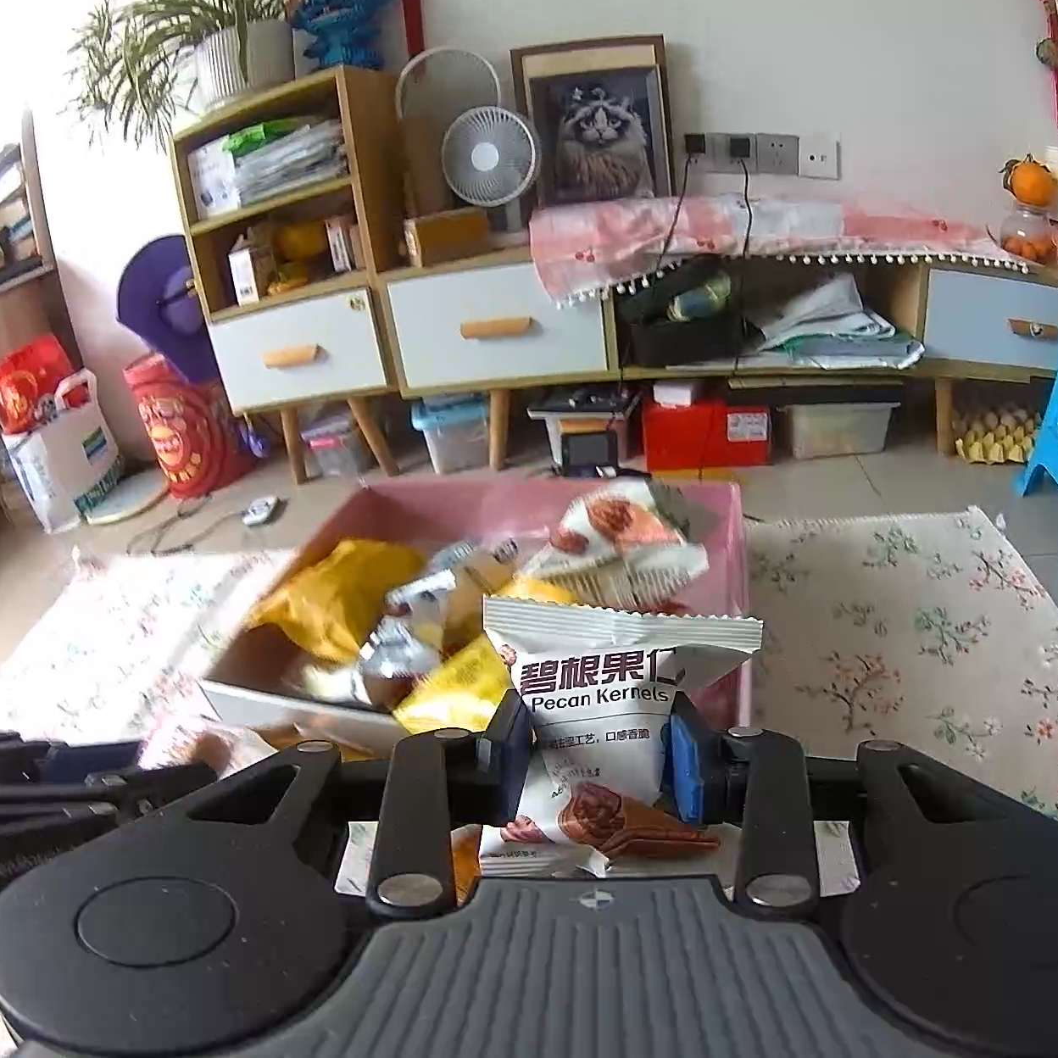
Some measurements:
With the box located at column 702, row 436 as the reference, the yellow packet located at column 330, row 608 lies to the left in the picture.
Along the image's vertical axis, the box located at column 702, row 436 is displaced from the yellow packet in this direction: up.
toward the box located at column 702, row 436, the camera-relative depth direction for the yellow packet: farther
